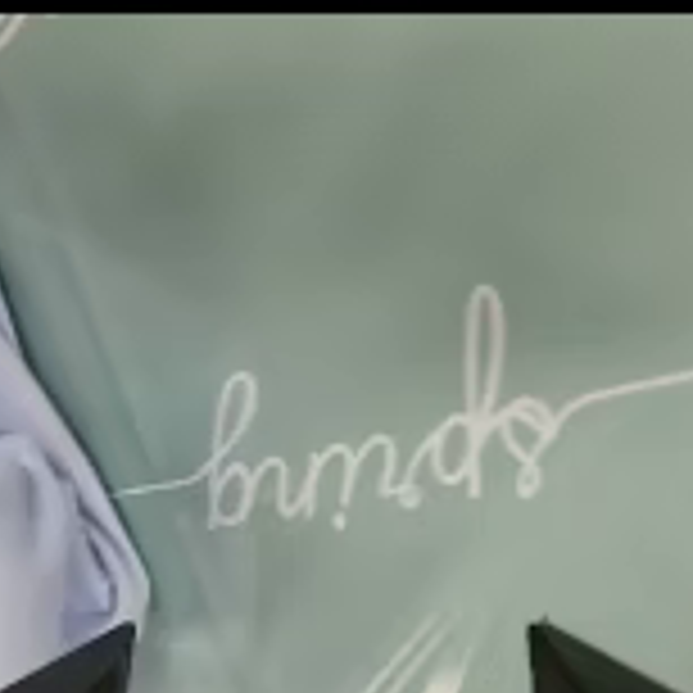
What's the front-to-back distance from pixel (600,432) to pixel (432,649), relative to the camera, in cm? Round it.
4 centimetres
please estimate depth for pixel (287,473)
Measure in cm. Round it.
26 centimetres
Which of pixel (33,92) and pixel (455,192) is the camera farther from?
pixel (33,92)
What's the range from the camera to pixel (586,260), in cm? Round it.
21 centimetres
